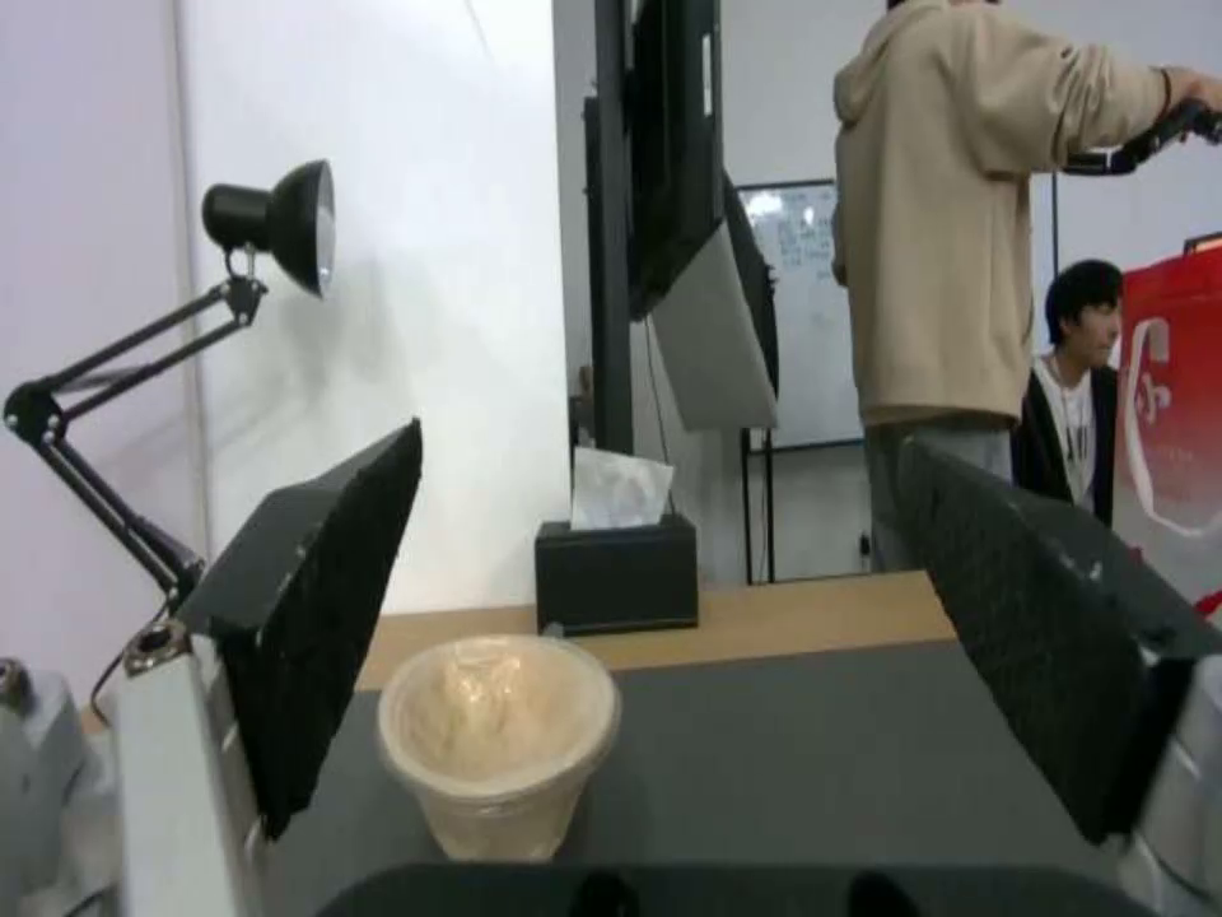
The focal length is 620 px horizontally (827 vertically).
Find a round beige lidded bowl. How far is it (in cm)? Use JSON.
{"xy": [498, 730], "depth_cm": 47.1}
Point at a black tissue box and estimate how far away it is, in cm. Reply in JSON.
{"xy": [616, 573], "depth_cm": 75.1}
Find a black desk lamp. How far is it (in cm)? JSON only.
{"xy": [269, 220], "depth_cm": 70.4}
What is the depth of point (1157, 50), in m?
2.947
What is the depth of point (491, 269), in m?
0.900
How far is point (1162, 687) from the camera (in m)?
0.084
